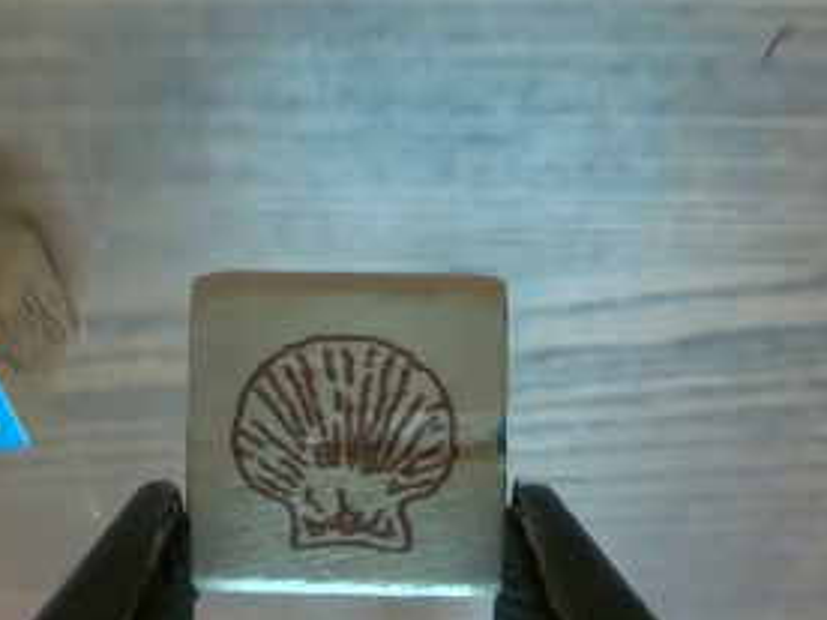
### Estimate how far from the lens the shell drawing is. A rough figure will do. Tell me briefly.
0.09m, roughly.

### How wide does the shell drawing measure? A rough figure will do. Tell me briefly.
Close to 0.02m.

